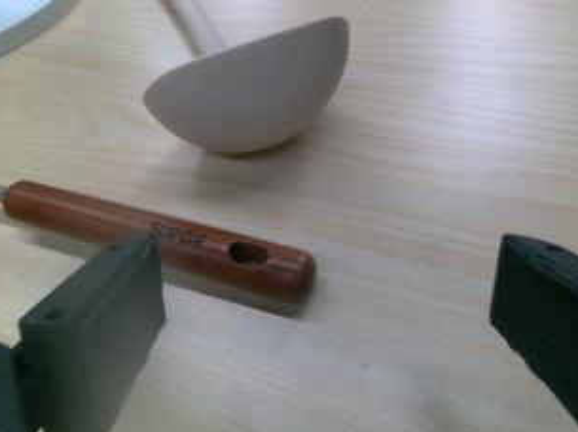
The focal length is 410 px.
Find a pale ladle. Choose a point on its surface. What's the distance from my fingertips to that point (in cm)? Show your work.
Where the fingertips would meet: at (322, 251), depth ~ 11.2 cm
Pale ladle: at (235, 101), depth ~ 14.8 cm
Forward = object depth - fingertip depth = 14.8 - 11.2 = 3.6 cm
Right of the fingertips ~ -2.8 cm
Down from the fingertips ~ -5.2 cm
Distance = sqrt(forward**2 + right**2 + down**2) = sqrt(3.6**2 + (-2.8)**2 + (-5.2)**2) = 6.9 cm
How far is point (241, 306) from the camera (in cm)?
14.7
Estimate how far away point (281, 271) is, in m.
0.136
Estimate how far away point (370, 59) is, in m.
0.229
